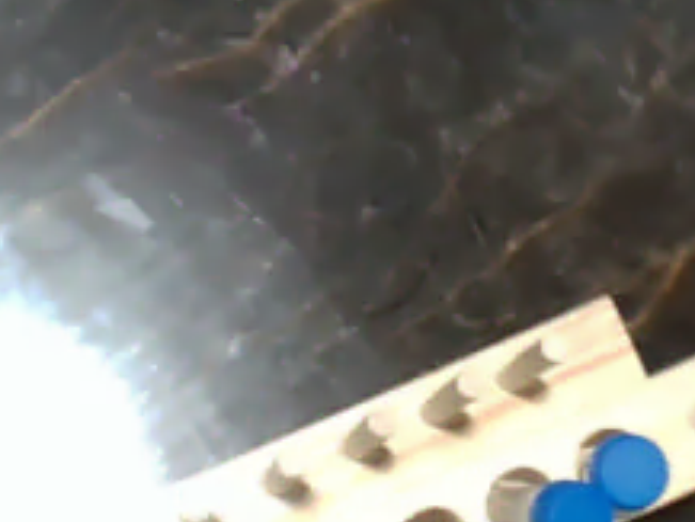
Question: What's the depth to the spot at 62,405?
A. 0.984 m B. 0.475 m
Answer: B. 0.475 m

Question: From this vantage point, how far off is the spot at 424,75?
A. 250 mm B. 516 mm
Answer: B. 516 mm

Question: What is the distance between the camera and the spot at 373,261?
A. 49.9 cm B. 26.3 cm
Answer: A. 49.9 cm

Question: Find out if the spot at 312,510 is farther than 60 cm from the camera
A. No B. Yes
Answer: A. No

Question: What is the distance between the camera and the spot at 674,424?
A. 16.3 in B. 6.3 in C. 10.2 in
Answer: A. 16.3 in

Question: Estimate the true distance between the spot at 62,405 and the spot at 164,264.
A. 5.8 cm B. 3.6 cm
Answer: A. 5.8 cm

